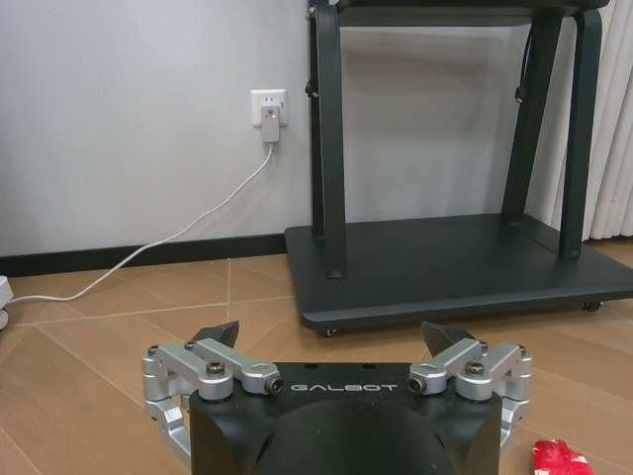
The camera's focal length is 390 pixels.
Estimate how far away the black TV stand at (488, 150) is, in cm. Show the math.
Real span ≈ 58.7 cm
Edges: (311, 166), (590, 142)
Apparent span = √((590 − 311)² + (166 − 142)²) = 280 px
Distance from the camera = focal length × real span / apparent span = 390 × 58.7 / 280 = 81.8 cm
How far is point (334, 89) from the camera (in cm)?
70.3
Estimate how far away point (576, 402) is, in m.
0.59
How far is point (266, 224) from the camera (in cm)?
106.2
